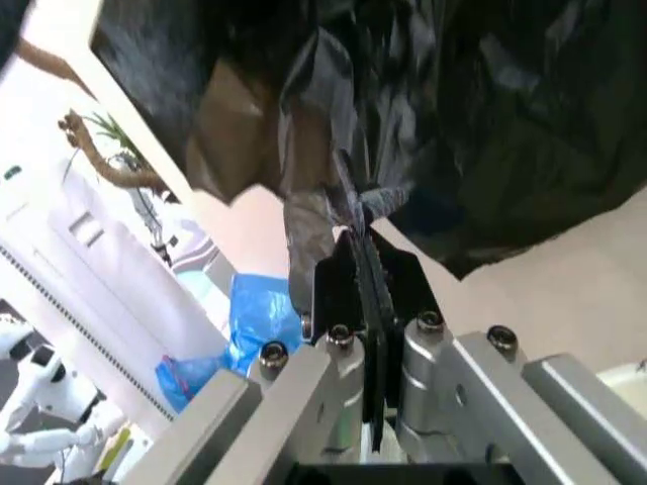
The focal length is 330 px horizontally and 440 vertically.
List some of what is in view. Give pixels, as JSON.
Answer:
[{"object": "bag", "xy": [404, 112]}]

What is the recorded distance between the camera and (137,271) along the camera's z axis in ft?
3.658

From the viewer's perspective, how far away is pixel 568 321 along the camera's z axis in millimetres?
431

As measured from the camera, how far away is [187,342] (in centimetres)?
116.3

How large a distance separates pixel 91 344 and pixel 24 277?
0.225m

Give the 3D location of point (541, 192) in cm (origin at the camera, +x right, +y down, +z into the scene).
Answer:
(18.4, -3.3, 26.8)

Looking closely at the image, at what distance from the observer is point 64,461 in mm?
1522

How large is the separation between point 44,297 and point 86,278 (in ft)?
0.349

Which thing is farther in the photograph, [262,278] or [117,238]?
[117,238]

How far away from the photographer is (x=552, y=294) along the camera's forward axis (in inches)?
16.65

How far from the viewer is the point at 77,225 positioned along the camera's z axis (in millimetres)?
1026

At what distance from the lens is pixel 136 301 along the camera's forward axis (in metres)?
1.093

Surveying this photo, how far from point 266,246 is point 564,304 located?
0.477 m

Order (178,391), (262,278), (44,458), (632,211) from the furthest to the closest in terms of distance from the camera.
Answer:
(44,458) → (178,391) → (262,278) → (632,211)

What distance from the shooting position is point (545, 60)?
0.226 metres

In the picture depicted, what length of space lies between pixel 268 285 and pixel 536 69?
526mm

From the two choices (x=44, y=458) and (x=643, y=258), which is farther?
(x=44, y=458)

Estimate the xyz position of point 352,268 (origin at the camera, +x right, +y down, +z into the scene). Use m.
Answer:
(0.012, 0.006, 0.121)
